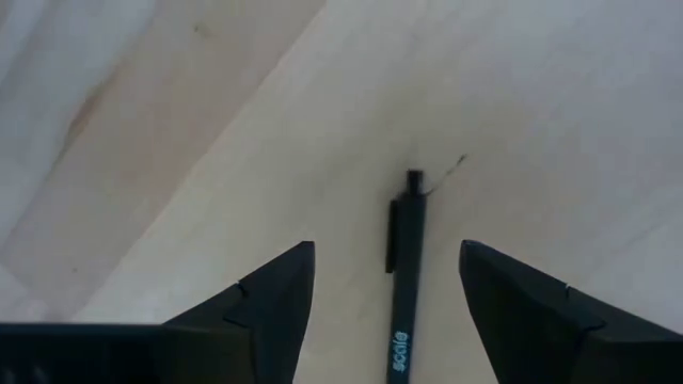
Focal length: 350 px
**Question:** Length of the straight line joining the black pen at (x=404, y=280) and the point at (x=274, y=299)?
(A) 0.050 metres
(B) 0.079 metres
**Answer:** (B)

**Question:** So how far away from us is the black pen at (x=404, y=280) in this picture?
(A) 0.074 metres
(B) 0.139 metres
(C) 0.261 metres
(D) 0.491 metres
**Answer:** (B)

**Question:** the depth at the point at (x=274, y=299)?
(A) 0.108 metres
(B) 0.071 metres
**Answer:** (B)

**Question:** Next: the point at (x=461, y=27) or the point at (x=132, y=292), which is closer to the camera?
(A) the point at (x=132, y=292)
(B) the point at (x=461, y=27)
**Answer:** (B)

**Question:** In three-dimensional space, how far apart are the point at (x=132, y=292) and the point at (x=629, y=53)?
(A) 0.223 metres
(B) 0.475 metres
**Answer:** (A)

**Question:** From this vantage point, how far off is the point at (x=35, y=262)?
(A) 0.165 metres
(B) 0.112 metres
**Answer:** (A)

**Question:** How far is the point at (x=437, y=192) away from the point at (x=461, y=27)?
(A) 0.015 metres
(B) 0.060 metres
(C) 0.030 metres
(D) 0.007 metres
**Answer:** (B)

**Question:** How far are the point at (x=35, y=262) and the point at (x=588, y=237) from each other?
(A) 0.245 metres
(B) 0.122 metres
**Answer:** (A)

